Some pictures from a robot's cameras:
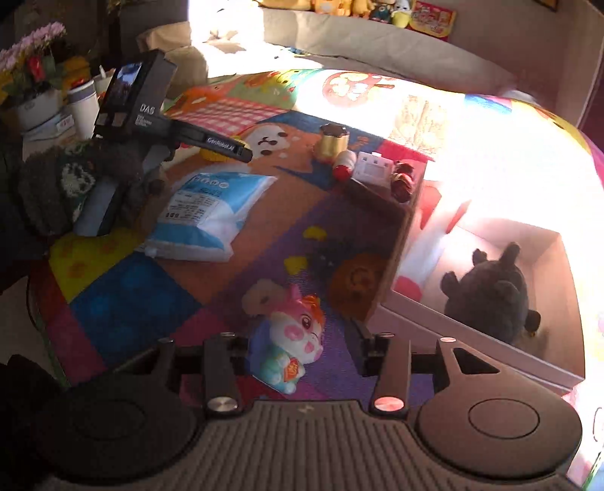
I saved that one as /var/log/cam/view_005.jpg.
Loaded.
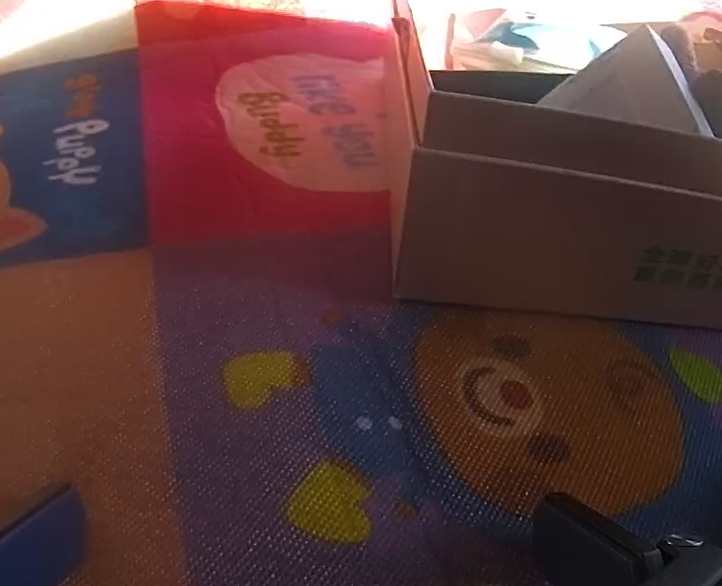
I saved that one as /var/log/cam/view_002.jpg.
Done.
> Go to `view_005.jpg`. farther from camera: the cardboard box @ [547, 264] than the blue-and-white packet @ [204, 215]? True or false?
true
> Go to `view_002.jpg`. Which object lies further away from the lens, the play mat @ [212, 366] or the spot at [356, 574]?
play mat @ [212, 366]
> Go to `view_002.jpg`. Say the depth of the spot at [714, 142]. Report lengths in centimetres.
18.2
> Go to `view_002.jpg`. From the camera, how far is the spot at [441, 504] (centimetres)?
16.2
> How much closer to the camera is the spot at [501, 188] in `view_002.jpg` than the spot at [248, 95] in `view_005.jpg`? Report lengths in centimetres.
35.5
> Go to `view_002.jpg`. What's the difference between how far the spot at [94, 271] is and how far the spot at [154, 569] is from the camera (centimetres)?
8.1
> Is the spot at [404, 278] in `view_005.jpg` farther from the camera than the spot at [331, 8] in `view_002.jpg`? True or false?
false
